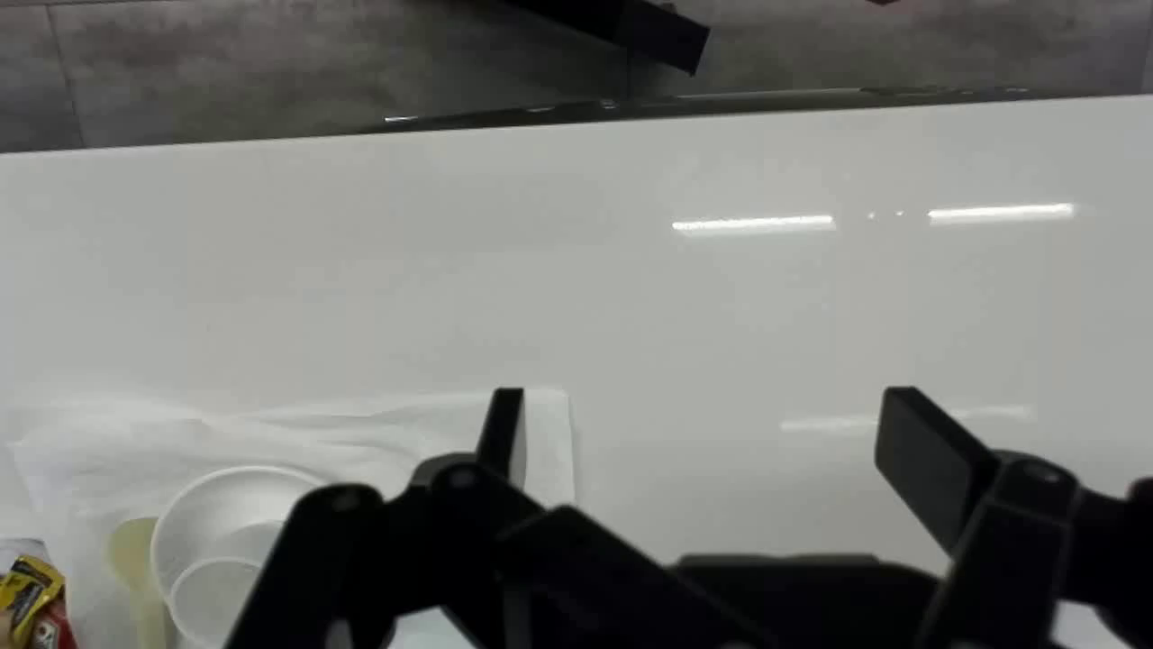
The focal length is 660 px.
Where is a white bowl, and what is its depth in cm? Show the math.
Location: (222, 519)
Opposite edges: (170, 613), (263, 466)
Span in pixels = √((263 − 170)² + (613 − 466)²) = 174 px
Real span ≈ 9.8 cm
Distance from the camera = focal length × real span ÷ span in pixels = 660 × 9.8 ÷ 174 = 37.2 cm
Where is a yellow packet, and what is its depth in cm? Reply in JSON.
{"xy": [33, 582], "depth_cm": 35.6}
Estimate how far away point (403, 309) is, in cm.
34.6
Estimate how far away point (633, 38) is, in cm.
106.7
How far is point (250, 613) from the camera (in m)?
0.085
